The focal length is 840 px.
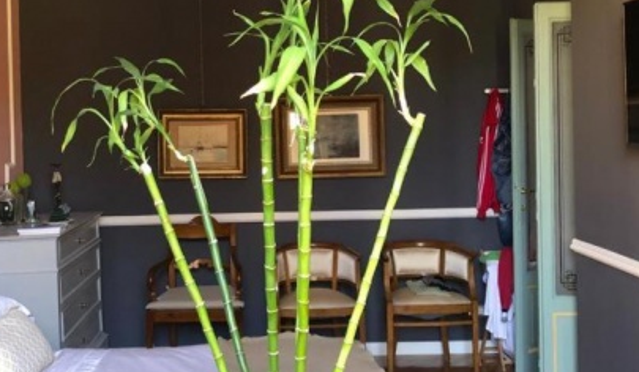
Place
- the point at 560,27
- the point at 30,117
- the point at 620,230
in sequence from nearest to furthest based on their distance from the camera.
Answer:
the point at 620,230 → the point at 560,27 → the point at 30,117

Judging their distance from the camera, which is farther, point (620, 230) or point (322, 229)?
point (322, 229)

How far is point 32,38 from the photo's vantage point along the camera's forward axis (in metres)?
5.28

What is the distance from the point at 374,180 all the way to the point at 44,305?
2.34 meters

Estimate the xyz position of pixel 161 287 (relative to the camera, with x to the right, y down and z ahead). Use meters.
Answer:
(-1.04, 0.67, 5.52)

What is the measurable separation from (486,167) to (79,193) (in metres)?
2.62

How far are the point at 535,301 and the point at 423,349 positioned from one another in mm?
914

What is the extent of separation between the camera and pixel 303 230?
3.91ft

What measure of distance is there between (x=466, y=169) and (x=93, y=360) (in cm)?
314

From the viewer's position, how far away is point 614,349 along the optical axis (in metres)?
3.68

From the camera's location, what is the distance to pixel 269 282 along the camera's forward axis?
126cm

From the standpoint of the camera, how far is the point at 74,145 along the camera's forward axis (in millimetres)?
5349

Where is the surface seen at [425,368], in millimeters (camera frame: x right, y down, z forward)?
(649, 1127, 5346)

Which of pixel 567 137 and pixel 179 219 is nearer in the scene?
pixel 567 137

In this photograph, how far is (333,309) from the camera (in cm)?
491

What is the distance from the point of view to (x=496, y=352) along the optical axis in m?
5.60

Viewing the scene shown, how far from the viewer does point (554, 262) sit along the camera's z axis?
440 cm

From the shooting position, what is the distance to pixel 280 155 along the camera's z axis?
17.7 feet

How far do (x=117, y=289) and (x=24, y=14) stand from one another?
189 centimetres

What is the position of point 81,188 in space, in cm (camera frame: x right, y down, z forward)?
(-155, 2, 539)

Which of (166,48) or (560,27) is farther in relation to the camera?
(166,48)

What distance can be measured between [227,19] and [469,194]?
1951 millimetres

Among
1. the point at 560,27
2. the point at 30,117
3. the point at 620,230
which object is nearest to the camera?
the point at 620,230
